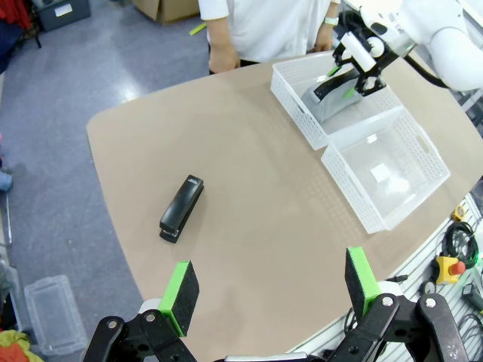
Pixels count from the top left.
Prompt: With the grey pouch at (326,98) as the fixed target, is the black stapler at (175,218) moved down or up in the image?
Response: Up

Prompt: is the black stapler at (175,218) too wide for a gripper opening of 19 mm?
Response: Yes

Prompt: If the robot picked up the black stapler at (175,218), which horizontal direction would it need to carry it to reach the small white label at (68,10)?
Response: Left

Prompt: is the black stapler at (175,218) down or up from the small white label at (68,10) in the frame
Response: Down

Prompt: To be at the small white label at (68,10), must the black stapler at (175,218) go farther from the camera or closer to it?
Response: Farther

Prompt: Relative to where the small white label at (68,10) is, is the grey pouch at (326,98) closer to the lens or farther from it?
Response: Closer

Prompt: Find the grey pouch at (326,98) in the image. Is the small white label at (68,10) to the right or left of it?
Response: Left

